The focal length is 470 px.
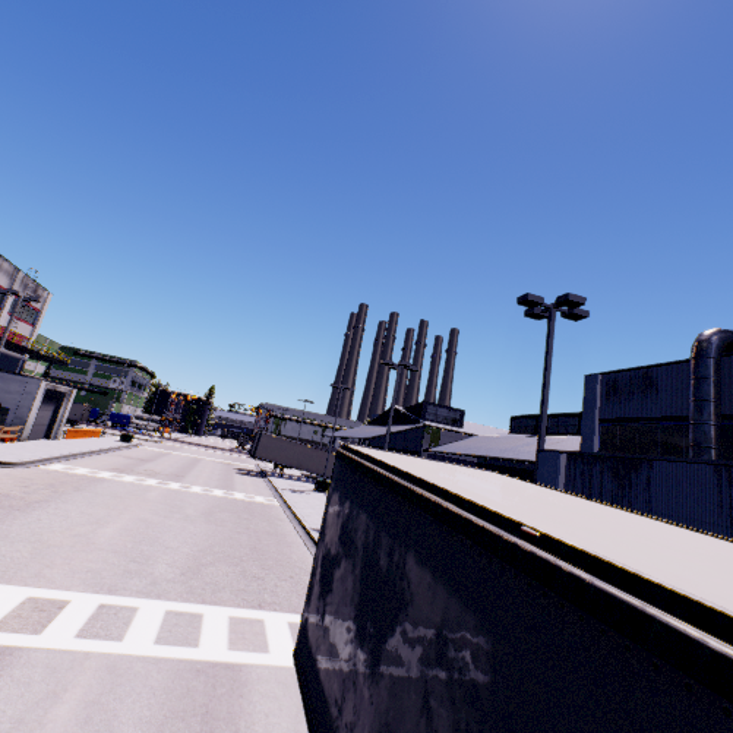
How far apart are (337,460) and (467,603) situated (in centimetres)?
414

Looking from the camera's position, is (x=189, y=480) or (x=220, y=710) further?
(x=189, y=480)

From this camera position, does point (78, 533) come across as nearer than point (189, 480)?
Yes

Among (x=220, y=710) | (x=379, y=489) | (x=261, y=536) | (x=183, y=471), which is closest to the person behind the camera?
(x=379, y=489)

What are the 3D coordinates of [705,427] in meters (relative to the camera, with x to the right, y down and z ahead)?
(12.26, 2.17, 16.87)

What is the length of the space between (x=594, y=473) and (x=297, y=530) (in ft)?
51.1

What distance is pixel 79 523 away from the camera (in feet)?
57.7

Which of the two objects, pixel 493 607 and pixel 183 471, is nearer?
pixel 493 607

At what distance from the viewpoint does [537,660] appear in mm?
2187

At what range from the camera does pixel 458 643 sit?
283 cm

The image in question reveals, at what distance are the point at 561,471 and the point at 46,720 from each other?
11960mm

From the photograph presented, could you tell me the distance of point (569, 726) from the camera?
195cm

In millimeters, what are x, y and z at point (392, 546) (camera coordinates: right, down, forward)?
(230, 1510, 4118)

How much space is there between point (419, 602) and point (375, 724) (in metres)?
1.07

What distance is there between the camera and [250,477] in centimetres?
4752

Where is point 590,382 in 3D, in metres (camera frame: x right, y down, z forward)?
(11.69, 0.78, 24.29)

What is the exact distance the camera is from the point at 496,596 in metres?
2.57

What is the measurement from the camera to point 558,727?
2.00 metres

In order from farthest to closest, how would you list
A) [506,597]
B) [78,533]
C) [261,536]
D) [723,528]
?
1. [261,536]
2. [78,533]
3. [723,528]
4. [506,597]

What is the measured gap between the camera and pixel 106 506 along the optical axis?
21.2m

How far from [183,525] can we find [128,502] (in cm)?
460

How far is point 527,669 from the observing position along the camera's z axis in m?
2.24

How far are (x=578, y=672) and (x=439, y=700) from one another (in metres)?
1.27
